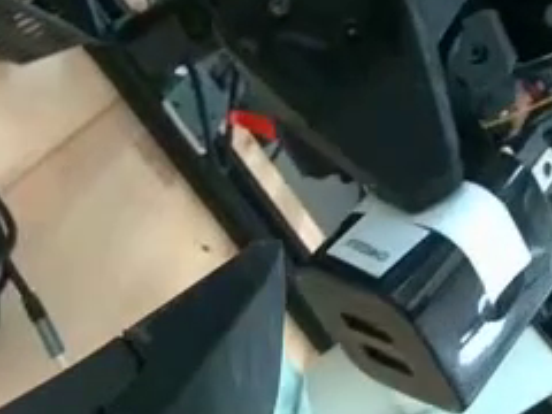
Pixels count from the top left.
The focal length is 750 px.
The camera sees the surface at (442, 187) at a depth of 13 centimetres.
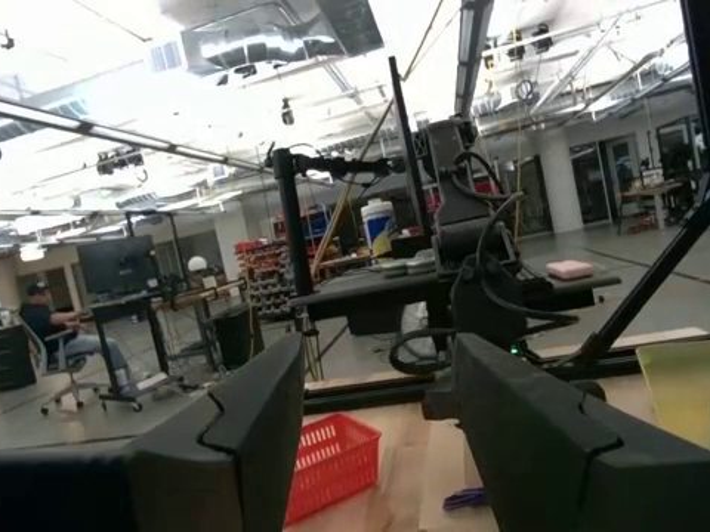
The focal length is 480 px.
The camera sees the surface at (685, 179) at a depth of 439 centimetres.
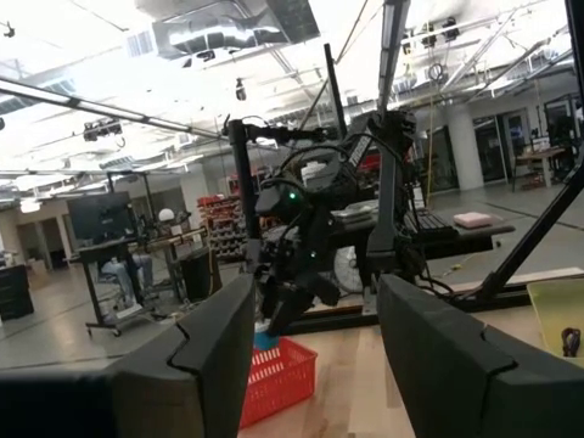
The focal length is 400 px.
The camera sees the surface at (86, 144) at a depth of 449 centimetres.
